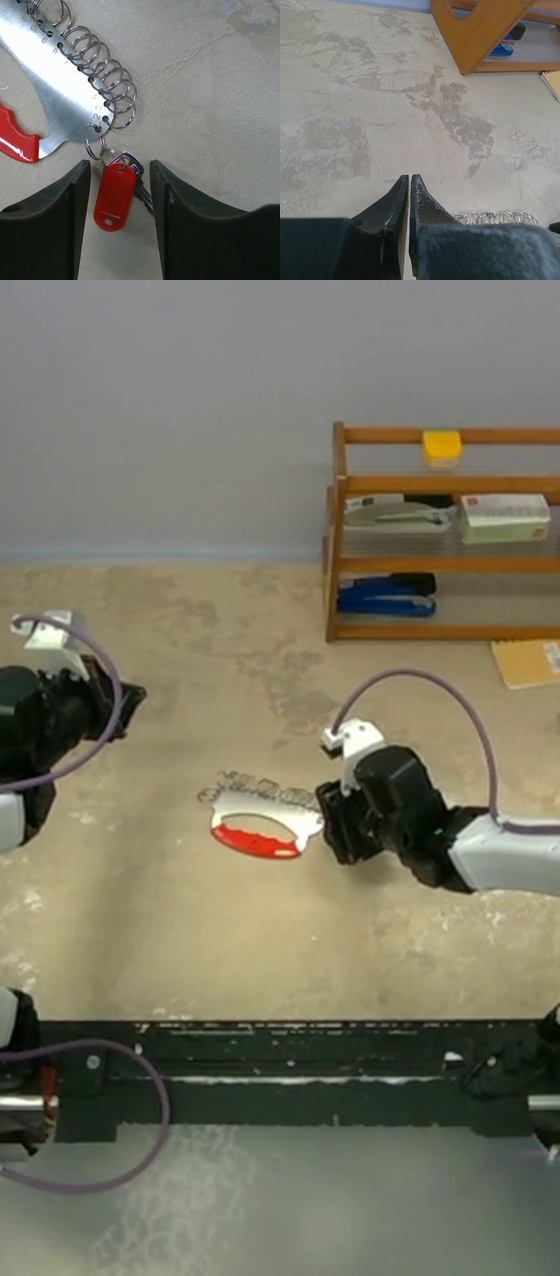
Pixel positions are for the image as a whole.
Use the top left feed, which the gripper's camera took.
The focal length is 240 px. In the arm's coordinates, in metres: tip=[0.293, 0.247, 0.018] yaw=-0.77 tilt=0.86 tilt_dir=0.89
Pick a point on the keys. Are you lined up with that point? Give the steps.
Keys: pixel (114, 198)
Where the gripper would land if lowered straight down: (120, 164)
Gap right in the image ≈ -0.005 m
Gap up in the image ≈ -0.023 m
Image right, in the arm's axes = (cos(yaw), sin(yaw)) = (cos(-0.77), sin(-0.77)) = (0.718, -0.696)
Image up, in the arm's axes = (-sin(yaw), cos(yaw)) = (0.696, 0.718)
Move = gap right × image right + gap up × image up = -0.005 × (0.718, -0.696) + (-0.023) × (0.696, 0.718) = (-0.020, -0.013) m
Target = tip + move = (0.293, 0.247) + (-0.020, -0.013) = (0.273, 0.234) m
Distance to move = √((-0.020)² + (-0.013)²) = 0.024 m
Lined up (within 0.02 m)? 0.024 ≥ 0.02, so no
